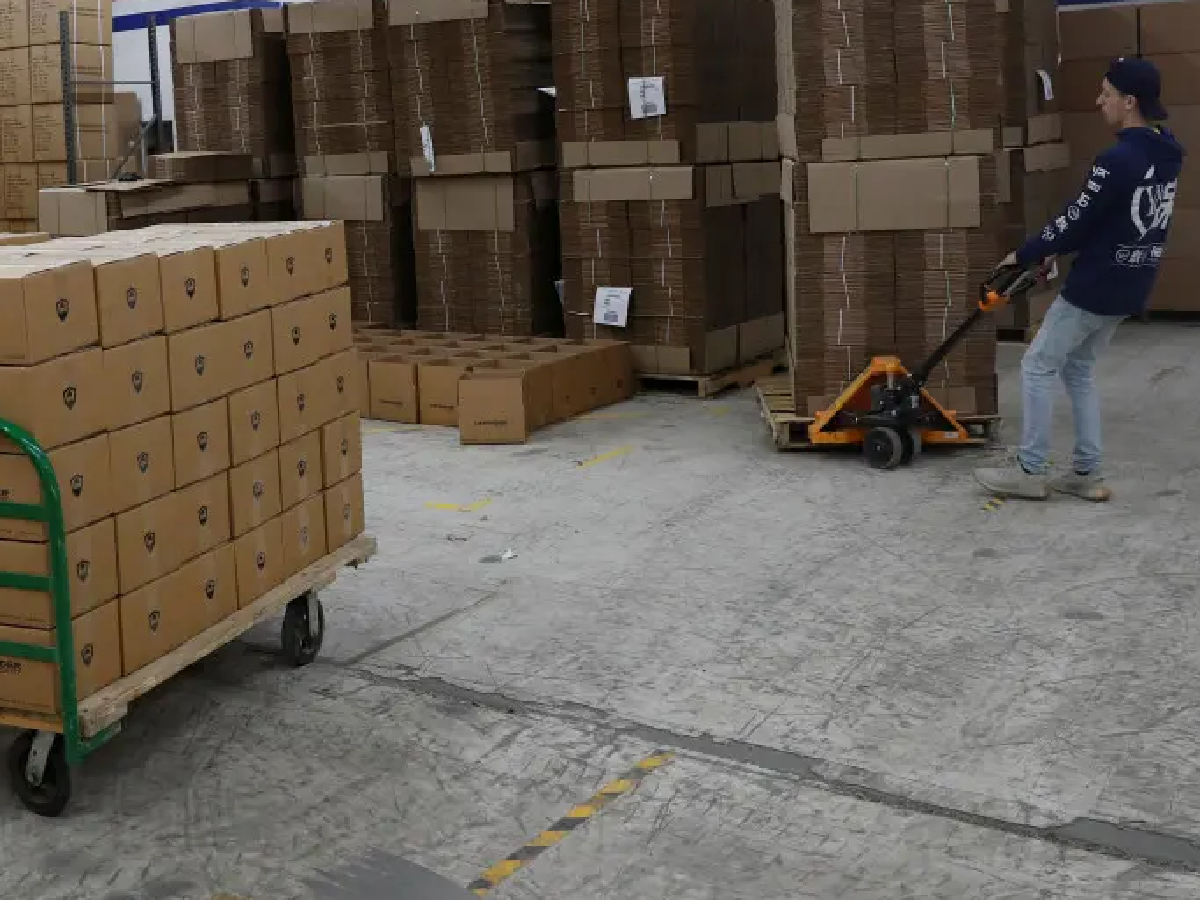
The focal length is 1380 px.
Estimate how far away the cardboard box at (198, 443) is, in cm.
379.3
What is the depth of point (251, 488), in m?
4.043
